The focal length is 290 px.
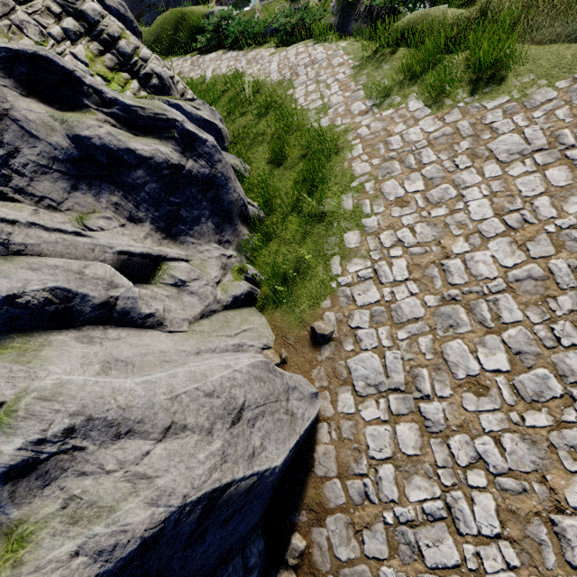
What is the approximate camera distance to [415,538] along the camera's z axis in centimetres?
301

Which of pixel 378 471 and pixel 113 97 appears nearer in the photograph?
pixel 378 471

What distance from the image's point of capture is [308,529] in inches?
131

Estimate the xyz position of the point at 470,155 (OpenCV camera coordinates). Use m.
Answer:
(2.81, -2.06, 4.46)

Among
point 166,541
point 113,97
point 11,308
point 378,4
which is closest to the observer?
point 166,541

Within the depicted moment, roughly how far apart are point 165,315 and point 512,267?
4.30 meters

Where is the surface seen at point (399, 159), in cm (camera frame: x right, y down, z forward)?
(192, -223, 497)

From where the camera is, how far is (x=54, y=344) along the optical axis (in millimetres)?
2471

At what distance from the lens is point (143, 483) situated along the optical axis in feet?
5.05

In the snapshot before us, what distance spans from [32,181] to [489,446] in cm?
559

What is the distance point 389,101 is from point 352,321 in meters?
4.79

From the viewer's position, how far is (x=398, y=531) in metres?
3.08

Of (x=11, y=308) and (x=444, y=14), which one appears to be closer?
(x=11, y=308)

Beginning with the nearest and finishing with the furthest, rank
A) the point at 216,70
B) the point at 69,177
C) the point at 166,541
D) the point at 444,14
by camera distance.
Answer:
1. the point at 166,541
2. the point at 69,177
3. the point at 444,14
4. the point at 216,70

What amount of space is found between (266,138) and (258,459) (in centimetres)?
720

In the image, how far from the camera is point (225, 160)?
4.31 meters

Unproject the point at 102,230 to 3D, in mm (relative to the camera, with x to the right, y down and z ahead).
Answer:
(-2160, -675, 3348)

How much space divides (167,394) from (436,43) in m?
8.19

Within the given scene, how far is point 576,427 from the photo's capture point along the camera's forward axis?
2.86 metres

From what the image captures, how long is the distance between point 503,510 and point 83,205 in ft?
18.1

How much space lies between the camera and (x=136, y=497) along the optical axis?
1490 millimetres

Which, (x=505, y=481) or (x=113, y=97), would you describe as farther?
(x=113, y=97)

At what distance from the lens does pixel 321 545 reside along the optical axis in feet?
10.7
